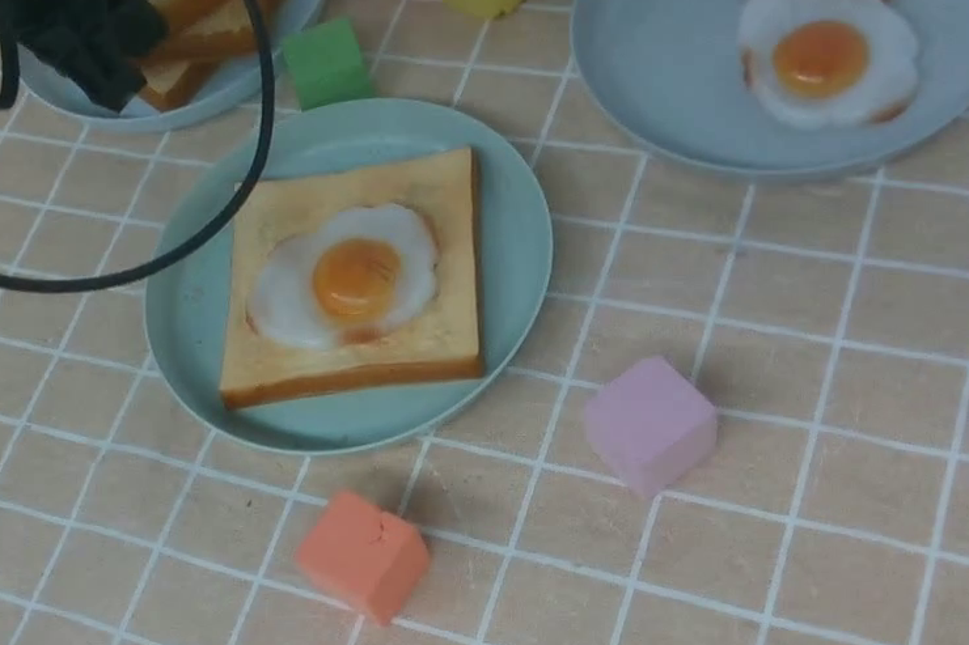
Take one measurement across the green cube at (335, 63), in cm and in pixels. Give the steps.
True size ≈ 3.6 cm
Edge pixels: (290, 79), (362, 54)
Apparent size = √((362 - 290)² + (79 - 54)²) = 76 px
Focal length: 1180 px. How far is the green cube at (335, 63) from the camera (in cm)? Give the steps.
Distance from the camera = focal length × true size / apparent size = 1180 × 3.6 / 76 = 55.9 cm
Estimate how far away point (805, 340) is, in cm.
47.7
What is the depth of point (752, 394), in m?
0.474
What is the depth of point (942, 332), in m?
0.463
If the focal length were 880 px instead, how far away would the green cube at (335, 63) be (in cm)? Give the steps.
Distance from the camera = focal length × true size / apparent size = 880 × 3.6 / 76 = 41.7 cm
